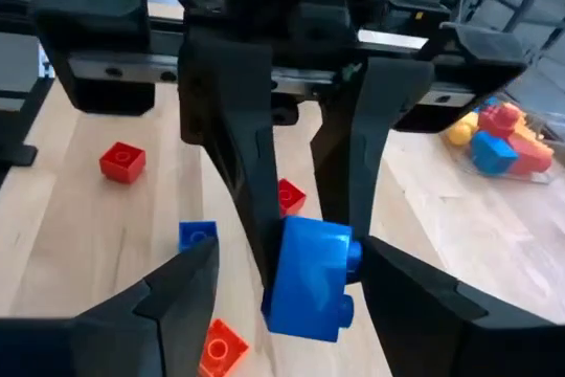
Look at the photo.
The translation of the red block seen at (122, 160) that puts it where the small orange block seen at (225, 349) is, in camera coordinates, is 10.9 cm to the right, 13.6 cm down and 10.3 cm back.
to get centred horizontally in the frame, the small blue block seen at (195, 229) needs to go right.
The red block seen at (122, 160) is the target; the vertical direction the small blue block seen at (195, 229) needs to travel in the image is up.
